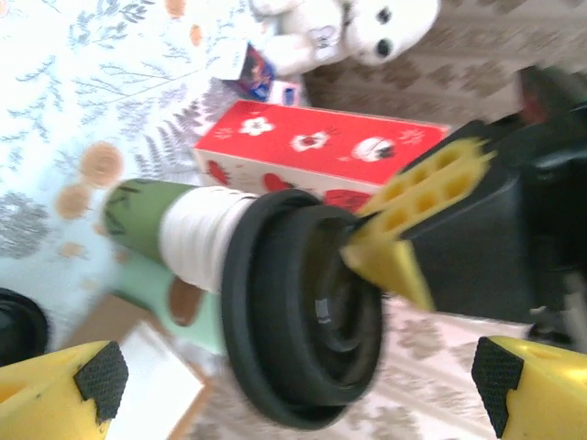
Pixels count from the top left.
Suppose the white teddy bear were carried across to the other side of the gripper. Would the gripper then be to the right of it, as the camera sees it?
yes
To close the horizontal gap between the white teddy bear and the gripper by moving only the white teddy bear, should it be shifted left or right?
left
